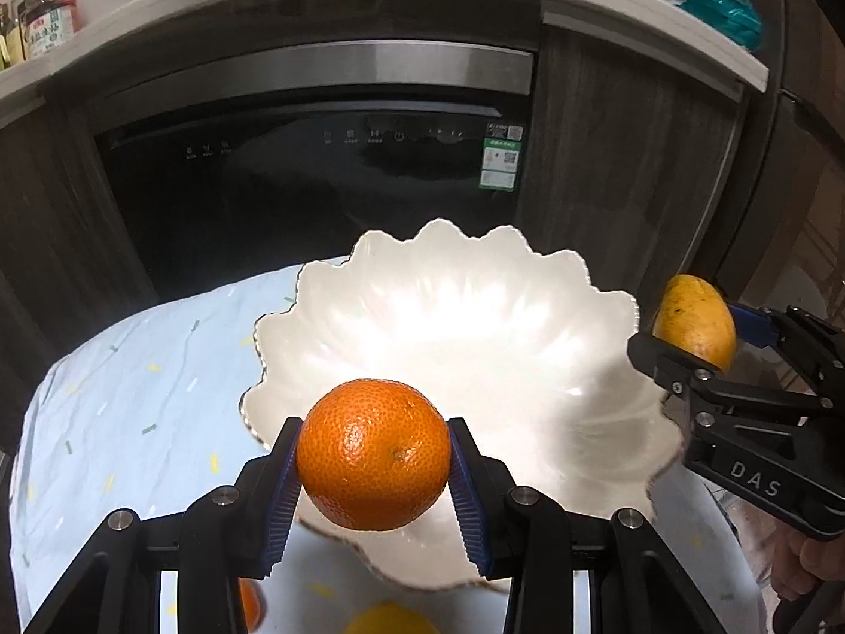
Q1. Is the large orange at <373, 454> small enough across to fit a 20 millimeters opening? Answer yes or no.
A1. no

Q2. Please report the distance between the lens and the white scalloped bowl.
A2. Maybe 295 millimeters.

Q3. How far away does the large orange at <373, 454> sit from the point where this was shot?
A3. I'd say 89 millimeters.

